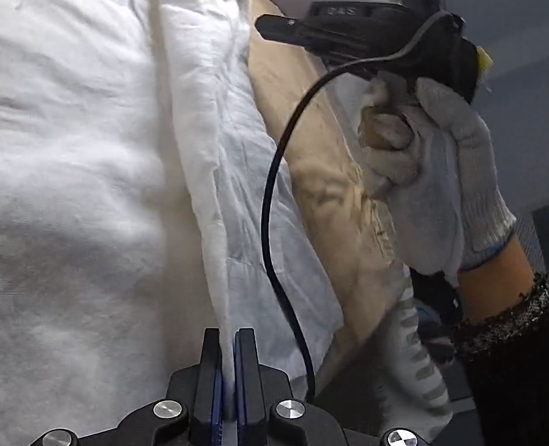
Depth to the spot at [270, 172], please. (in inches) Approximately 8.4in.
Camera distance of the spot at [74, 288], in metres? Its depth is about 0.089m.
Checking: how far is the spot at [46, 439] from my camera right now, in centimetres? I'd say 5.5cm.
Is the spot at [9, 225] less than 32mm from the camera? no
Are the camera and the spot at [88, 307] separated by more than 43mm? yes
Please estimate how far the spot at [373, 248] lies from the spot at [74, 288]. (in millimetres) 396mm
